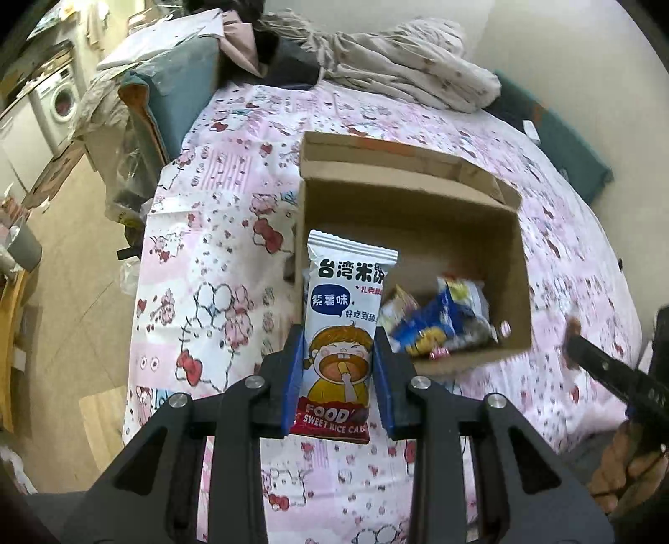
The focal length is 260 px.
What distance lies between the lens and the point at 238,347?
27.8 centimetres

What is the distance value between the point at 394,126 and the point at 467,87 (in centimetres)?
51.0

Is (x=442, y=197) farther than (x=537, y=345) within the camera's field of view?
No

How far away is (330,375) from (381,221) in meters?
0.252

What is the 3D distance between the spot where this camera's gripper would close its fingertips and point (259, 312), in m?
0.202

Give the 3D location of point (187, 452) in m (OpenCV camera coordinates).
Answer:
(-0.042, 0.052, 0.050)

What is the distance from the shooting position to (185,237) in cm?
34.4

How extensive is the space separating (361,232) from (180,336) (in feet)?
0.892

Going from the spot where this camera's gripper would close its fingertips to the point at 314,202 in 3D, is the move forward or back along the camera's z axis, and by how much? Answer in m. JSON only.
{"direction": "forward", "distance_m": 0.145}

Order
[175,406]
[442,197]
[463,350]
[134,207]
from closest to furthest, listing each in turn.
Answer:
[175,406], [442,197], [463,350], [134,207]

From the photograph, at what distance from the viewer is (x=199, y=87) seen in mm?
455

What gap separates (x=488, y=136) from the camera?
2.476 ft

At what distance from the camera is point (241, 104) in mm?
563

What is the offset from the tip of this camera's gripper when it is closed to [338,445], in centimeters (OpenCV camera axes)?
(0.2, 16.3, 10.9)

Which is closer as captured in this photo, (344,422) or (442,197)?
(344,422)

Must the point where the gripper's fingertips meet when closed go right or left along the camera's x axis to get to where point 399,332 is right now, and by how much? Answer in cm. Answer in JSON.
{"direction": "right", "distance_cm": 6.9}

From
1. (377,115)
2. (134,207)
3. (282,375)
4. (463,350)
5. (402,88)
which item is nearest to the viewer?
(282,375)

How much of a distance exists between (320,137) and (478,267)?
31.9 centimetres

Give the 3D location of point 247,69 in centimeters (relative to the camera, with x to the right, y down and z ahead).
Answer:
(-29.0, -64.9, 61.8)

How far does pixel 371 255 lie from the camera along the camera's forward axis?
0.393ft

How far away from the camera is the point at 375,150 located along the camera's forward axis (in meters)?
0.390

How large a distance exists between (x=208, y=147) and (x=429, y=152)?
0.414 meters

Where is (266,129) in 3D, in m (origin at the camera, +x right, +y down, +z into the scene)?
(-0.149, -0.297, 0.483)

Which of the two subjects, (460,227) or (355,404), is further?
(460,227)

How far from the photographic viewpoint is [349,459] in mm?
231

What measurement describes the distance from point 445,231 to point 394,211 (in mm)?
103

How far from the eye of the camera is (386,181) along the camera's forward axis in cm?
25.3
